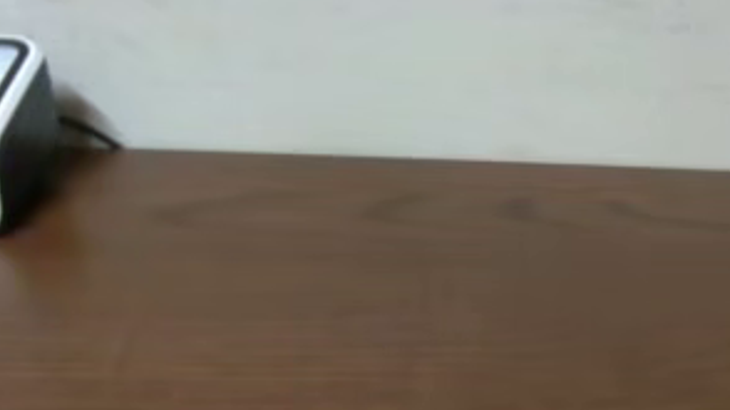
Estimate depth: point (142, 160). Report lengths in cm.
61.7 centimetres
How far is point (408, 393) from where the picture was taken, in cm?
37.2 centimetres
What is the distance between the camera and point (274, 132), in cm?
62.2 centimetres
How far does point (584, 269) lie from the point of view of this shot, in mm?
474 millimetres
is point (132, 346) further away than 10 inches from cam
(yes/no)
Yes
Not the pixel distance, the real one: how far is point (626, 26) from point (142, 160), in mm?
362 millimetres
